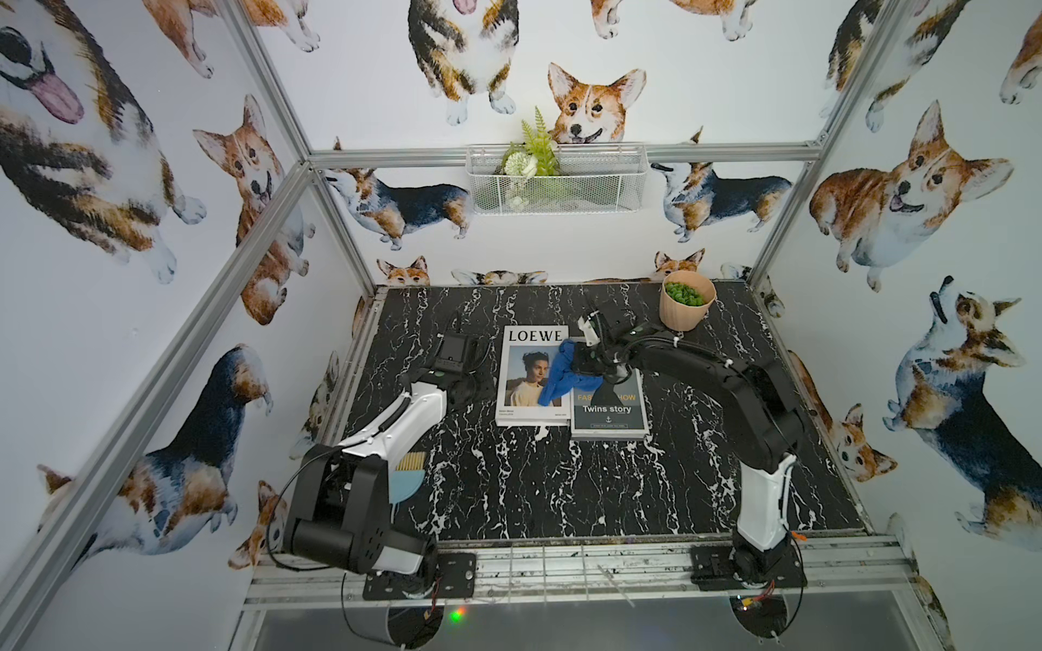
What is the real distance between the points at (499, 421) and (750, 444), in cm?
56.6
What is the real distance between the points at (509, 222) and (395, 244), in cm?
33.6
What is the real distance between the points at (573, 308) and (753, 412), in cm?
70.6
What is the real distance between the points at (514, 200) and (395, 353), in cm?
52.3
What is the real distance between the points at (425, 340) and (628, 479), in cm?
63.5
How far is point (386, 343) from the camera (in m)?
1.115
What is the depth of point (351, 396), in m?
1.018
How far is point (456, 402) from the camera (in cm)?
65.6
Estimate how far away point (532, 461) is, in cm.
89.4
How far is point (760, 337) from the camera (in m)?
1.116
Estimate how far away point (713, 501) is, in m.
0.840
